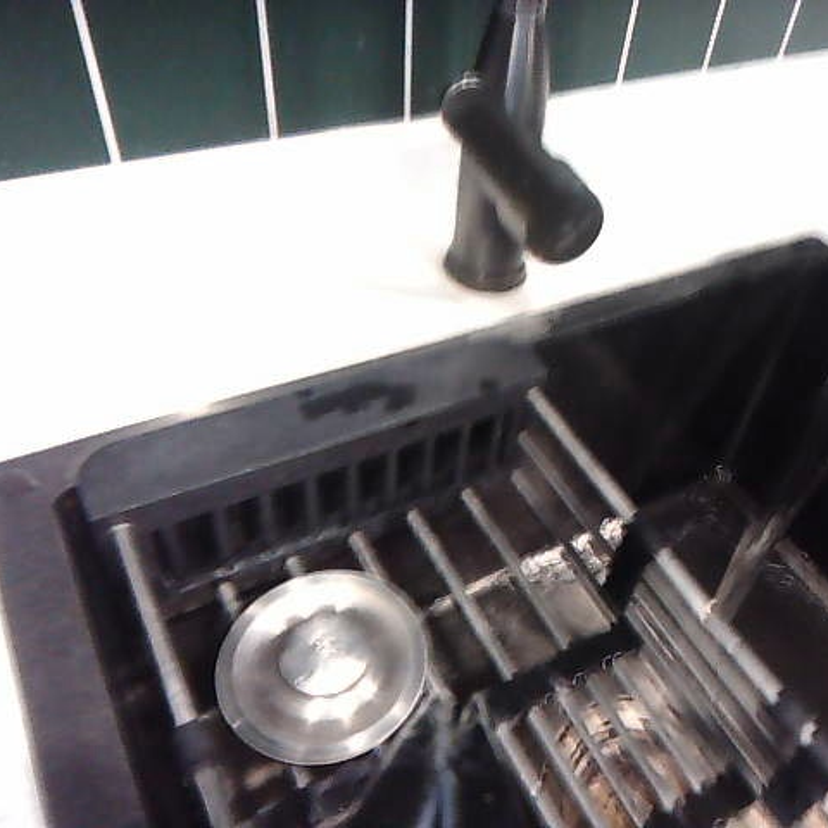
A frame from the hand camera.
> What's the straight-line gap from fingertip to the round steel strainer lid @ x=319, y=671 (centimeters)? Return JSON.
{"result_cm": 25.3}
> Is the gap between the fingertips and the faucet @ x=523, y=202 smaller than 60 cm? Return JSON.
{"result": true}
